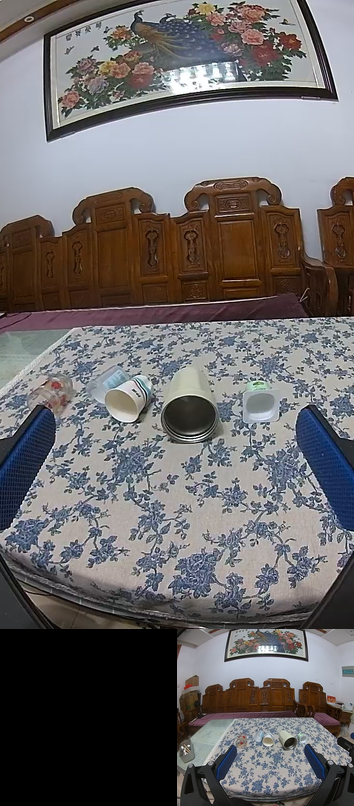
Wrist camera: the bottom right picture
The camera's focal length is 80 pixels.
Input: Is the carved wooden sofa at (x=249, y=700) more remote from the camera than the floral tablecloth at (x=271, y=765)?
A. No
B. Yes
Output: B.
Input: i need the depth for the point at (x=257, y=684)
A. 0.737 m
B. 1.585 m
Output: B.
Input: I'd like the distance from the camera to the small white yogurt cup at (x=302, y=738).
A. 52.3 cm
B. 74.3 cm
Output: A.
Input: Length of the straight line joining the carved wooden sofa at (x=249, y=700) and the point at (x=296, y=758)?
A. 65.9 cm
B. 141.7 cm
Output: B.
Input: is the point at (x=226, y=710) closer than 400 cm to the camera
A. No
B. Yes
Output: B.
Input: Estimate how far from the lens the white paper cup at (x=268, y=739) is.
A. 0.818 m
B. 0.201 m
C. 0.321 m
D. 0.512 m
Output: D.
